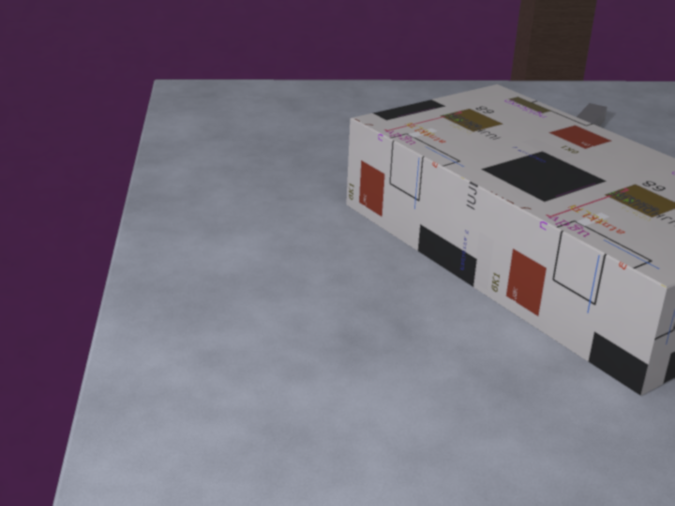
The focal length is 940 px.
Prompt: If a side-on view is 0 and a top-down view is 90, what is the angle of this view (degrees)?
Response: About 29°.

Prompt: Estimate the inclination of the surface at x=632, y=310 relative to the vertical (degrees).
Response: About 0°.

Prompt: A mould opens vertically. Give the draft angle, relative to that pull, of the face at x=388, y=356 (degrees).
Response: About 90°.

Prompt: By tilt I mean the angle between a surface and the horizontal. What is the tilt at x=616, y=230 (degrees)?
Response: About 0°.

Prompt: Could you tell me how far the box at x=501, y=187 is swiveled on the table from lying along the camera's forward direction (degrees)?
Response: About 37°.

